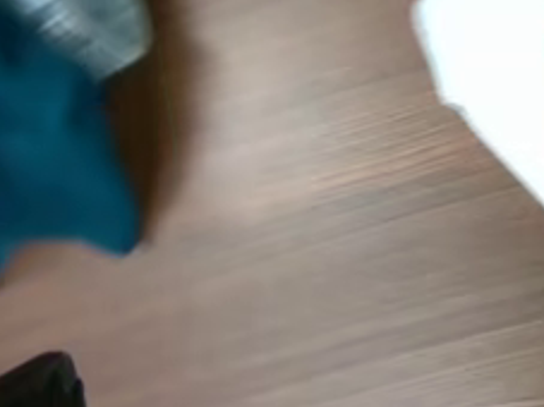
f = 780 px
The extra depth of the point at (207, 63) over the point at (530, 94) is 7.8 centimetres.
In this image, the depth of the point at (137, 27) is roughly 40.4 centimetres.
The z-distance from the camera to the point at (329, 39) is 38.0 centimetres.
The z-distance from the camera to the point at (204, 199) is 42.5 centimetres.
The distance from the camera to the point at (37, 77) comes out to 36.4 centimetres.
From the viewpoint of this photo, the point at (427, 10) is 35.6 centimetres away.
